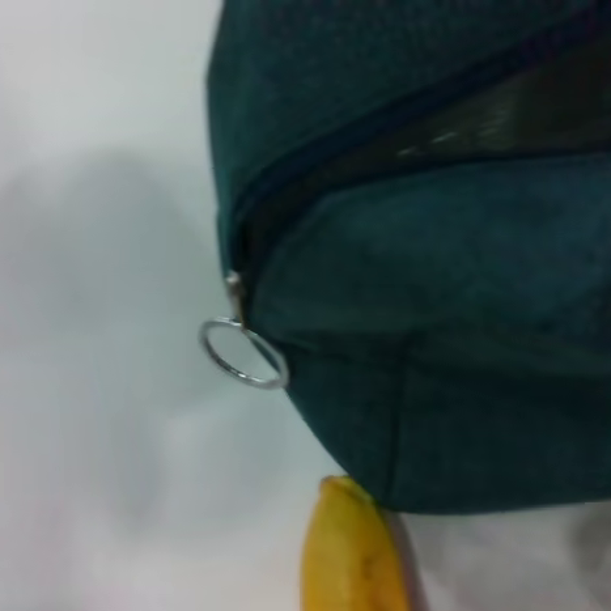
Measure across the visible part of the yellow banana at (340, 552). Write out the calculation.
Actual size ~ 3.2 cm
Opposite edges: (304, 552), (397, 552)
Size in the image = 397 - 304 = 93 px
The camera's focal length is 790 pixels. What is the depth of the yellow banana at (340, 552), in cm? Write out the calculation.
Depth = focal length * actual size / size in the image = 790 * 3.2 / 93 = 27.2 cm
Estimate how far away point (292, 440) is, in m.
0.308
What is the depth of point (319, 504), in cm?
27.4
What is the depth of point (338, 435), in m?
0.245
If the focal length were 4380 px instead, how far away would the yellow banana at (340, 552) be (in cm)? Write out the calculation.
Depth = focal length * actual size / size in the image = 4380 * 3.2 / 93 = 150.7 cm
